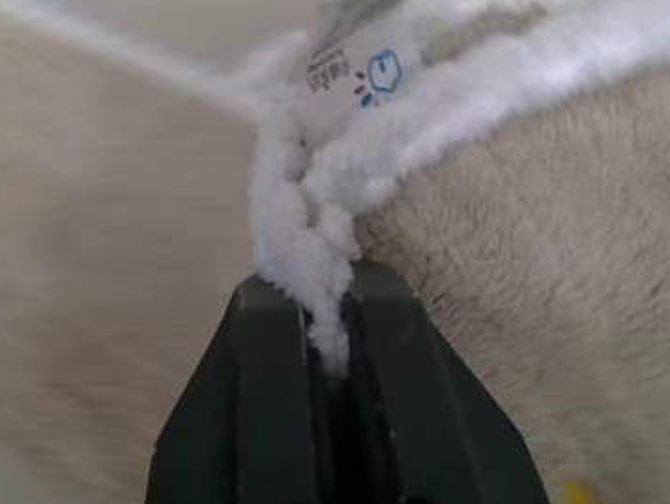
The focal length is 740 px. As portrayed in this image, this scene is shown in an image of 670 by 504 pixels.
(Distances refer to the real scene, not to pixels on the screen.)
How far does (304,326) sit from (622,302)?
0.160 ft

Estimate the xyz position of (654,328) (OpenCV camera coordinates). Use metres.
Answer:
(0.042, 0.010, 0.103)

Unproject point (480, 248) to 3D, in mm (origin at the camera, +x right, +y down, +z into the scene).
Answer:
(19, -1, 99)

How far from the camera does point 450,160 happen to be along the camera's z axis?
3.90 inches

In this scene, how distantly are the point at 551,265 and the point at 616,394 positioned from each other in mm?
19

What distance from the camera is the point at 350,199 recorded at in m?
0.091

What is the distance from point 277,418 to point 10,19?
0.701ft

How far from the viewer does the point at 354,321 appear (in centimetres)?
7.6

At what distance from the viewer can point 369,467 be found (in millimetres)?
66

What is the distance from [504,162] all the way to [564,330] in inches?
0.92

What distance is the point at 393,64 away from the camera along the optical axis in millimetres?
100

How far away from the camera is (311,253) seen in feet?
0.282

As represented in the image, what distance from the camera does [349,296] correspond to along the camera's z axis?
0.260 ft

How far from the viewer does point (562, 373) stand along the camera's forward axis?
10.0 cm

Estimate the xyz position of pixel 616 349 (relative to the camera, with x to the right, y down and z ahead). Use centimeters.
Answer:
(3.6, 1.3, 10.2)

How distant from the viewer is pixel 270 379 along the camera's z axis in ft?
0.223

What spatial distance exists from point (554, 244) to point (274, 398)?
50mm
